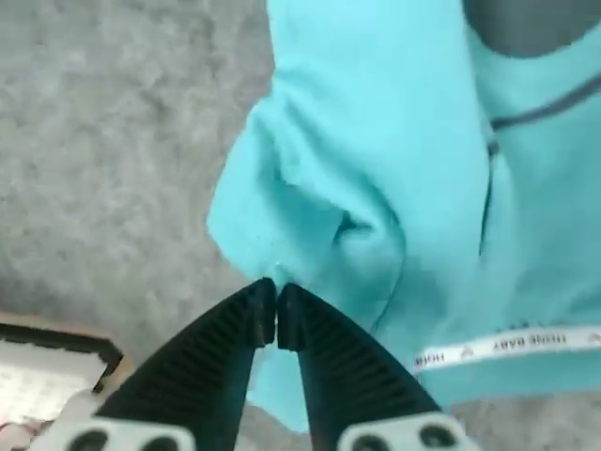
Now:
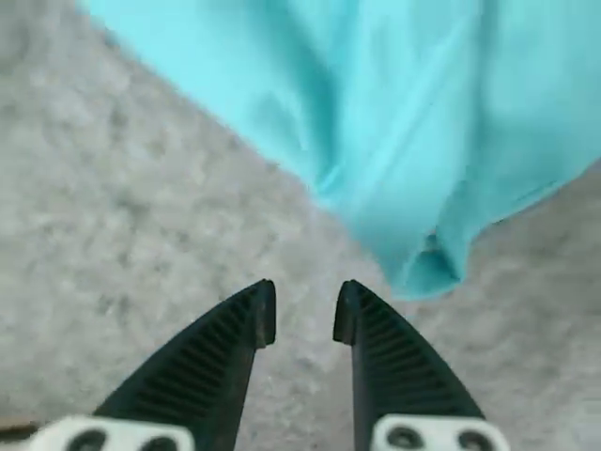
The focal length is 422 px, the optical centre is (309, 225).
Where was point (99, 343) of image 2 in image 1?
[230, 287]
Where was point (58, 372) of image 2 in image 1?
[165, 302]
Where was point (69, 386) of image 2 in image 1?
[167, 319]
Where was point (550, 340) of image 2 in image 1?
out of view
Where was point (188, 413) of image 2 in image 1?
on the gripper
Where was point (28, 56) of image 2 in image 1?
out of view
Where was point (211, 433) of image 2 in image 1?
on the gripper
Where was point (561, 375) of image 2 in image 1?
out of view
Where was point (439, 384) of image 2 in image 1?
on the gripper
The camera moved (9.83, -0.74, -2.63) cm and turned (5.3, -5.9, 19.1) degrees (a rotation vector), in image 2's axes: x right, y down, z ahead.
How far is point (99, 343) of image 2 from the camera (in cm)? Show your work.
Same point in image 1: (230, 287)
Lens distortion: small
Corrected for the turn = (230, 287) rotated by (-5.3, 5.9, -19.1) degrees = (304, 342)
Disparity in x = 304 - 99 = 205 px
Pixels from centre = 304 - 309 = -5 px
Depth = (focal length × move right - pixels from centre × move ahead) / disparity = (422 × 9.83 - (-5) × (-2.63)) / 205 = (4148.26 - 13.15) / 205 = 4135.11 / 205 = 20.2 cm
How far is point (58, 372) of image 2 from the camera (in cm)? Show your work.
Same point in image 1: (165, 302)
Lens distortion: small
Corrected for the turn = (165, 302) rotated by (-5.3, 5.9, -19.1) degrees = (247, 376)
Disparity in x = 247 - 58 = 189 px
Pixels from centre = 247 - 309 = -62 px
Depth = (focal length × move right - pixels from centre × move ahead) / disparity = (422 × 9.83 - (-62) × (-2.63)) / 189 = (4148.26 - 163.06) / 189 = 3985.2 / 189 = 21.1 cm
